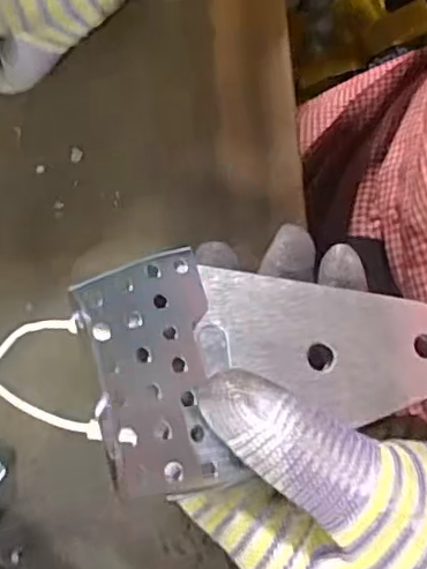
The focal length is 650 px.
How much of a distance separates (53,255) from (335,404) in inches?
5.25

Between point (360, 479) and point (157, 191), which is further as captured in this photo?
point (157, 191)

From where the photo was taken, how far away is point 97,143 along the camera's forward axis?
0.928 ft

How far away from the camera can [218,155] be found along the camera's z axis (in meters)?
0.280

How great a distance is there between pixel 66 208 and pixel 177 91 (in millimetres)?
71

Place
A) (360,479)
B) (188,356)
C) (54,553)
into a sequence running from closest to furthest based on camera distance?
(360,479)
(188,356)
(54,553)

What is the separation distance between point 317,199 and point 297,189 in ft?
0.445

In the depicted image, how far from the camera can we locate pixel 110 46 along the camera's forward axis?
281 mm

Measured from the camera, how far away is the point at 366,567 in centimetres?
18.9

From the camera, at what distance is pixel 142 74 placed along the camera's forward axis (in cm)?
28.1

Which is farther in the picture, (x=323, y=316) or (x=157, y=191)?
(x=157, y=191)

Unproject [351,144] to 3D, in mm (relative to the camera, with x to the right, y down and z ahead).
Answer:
(89, -91, 414)

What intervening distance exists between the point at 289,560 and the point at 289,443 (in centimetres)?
3.7

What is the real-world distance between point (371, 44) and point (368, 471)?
0.914 m

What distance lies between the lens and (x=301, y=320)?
220 millimetres

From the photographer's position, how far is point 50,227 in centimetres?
28.1

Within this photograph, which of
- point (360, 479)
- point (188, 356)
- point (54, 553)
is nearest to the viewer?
point (360, 479)

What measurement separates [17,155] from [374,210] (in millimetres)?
192

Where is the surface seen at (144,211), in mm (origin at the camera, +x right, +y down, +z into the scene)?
(-30, -32, 279)

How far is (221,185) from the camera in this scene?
278 mm

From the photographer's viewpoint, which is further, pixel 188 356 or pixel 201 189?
pixel 201 189

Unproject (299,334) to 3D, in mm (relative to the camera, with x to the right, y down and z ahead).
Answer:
(28, 15, 219)

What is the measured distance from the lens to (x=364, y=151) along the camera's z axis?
0.411 meters
